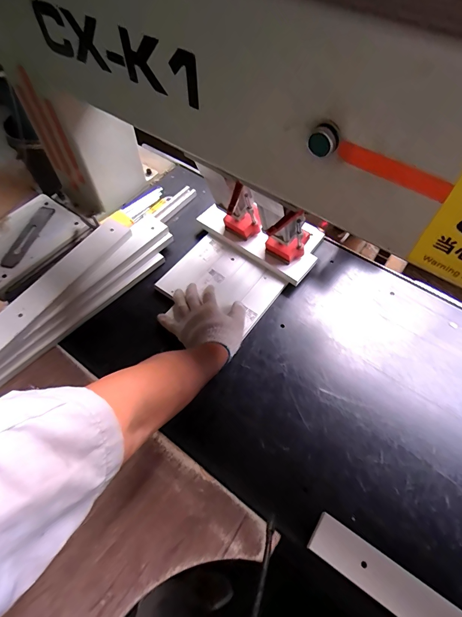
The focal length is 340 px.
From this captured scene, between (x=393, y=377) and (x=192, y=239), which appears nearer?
(x=393, y=377)

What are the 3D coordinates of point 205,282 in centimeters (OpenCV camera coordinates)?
(-5.3, -5.3, 70.8)

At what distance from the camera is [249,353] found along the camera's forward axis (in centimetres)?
64.3

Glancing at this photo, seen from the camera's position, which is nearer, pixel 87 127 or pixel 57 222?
pixel 87 127

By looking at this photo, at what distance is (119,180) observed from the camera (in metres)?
0.82

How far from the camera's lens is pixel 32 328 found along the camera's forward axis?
600mm

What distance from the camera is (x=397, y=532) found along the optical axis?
19.68 inches

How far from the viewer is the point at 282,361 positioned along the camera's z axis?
25.05 inches

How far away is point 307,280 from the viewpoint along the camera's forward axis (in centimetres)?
73.6

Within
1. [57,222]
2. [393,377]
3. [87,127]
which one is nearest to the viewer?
[393,377]

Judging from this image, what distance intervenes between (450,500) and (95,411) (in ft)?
1.79

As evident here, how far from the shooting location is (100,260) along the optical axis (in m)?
0.67

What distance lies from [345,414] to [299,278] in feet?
0.89

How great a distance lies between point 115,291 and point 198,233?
9.44 inches

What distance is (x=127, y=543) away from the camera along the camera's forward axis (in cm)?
49.2

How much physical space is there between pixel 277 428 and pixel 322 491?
0.11 metres

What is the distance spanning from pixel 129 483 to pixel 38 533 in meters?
0.30

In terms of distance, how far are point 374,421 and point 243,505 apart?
0.26 m

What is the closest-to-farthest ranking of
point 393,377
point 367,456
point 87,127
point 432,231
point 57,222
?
point 432,231 → point 367,456 → point 393,377 → point 87,127 → point 57,222

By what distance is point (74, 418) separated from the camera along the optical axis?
0.27 meters

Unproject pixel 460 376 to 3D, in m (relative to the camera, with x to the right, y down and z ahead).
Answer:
(0.426, 0.127, 0.634)

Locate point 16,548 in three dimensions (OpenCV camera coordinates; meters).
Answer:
(-0.143, 0.159, 0.228)

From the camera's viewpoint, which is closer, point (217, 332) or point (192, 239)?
point (217, 332)
